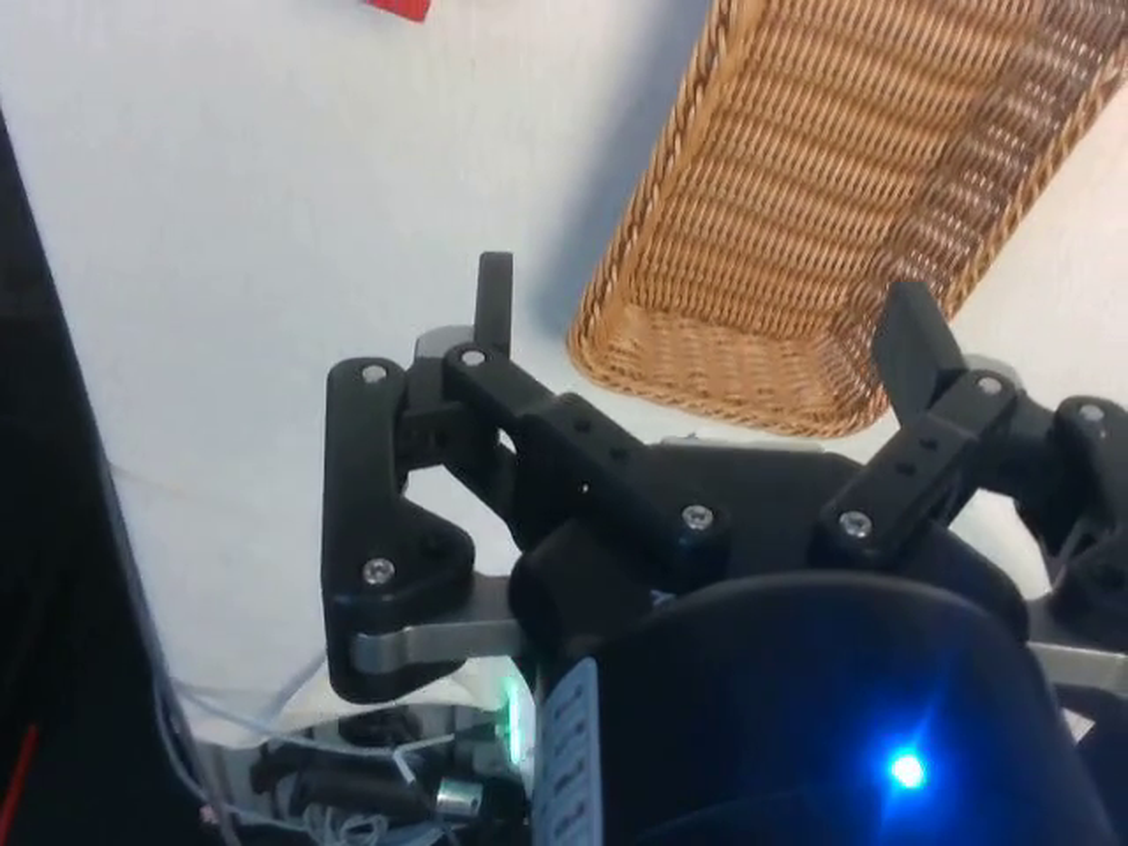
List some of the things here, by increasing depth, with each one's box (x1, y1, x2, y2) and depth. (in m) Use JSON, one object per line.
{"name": "brown wicker basket", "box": [569, 0, 1128, 437], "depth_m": 0.561}
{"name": "red object", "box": [0, 726, 39, 846], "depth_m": 1.043}

